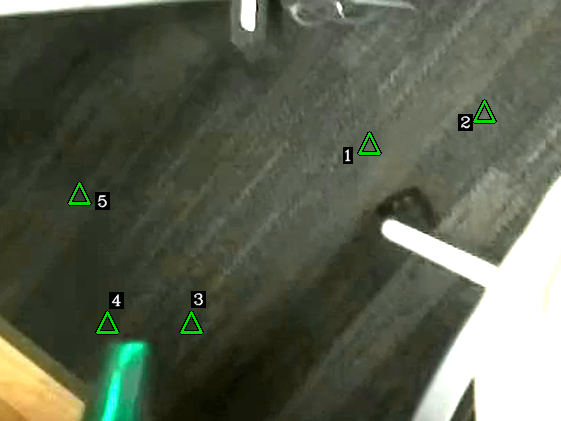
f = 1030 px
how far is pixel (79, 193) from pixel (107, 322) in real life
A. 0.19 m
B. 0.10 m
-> A
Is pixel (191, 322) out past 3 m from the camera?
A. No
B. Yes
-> A
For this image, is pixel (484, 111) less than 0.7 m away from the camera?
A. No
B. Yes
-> A
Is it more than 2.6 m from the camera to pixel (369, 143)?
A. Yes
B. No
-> B
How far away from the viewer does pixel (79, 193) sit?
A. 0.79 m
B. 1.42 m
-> B
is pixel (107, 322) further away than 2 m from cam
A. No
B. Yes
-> A
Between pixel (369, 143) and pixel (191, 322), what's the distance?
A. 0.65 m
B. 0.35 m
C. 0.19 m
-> B
